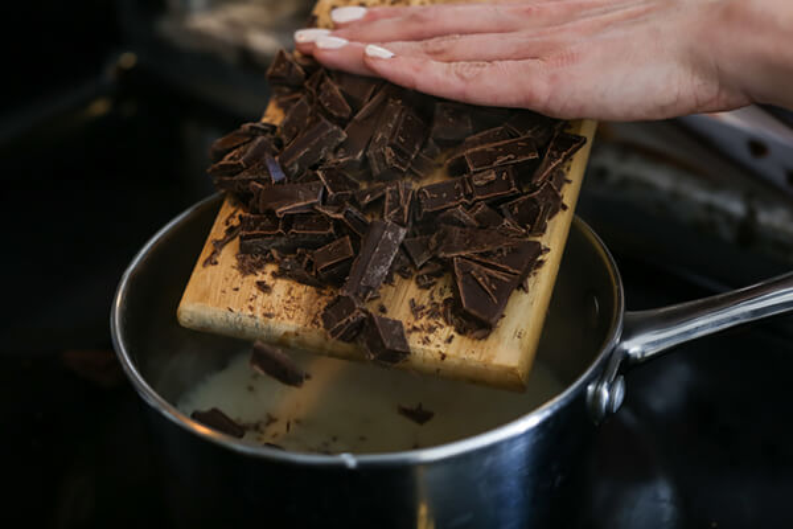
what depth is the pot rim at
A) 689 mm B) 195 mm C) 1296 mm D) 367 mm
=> D
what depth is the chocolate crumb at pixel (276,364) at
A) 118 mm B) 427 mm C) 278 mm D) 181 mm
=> B
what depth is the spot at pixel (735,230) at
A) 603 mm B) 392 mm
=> A
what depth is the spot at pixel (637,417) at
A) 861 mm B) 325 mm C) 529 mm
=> C
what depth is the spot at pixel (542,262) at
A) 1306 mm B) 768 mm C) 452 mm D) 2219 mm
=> C
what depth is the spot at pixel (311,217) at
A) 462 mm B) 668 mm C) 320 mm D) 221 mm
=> A
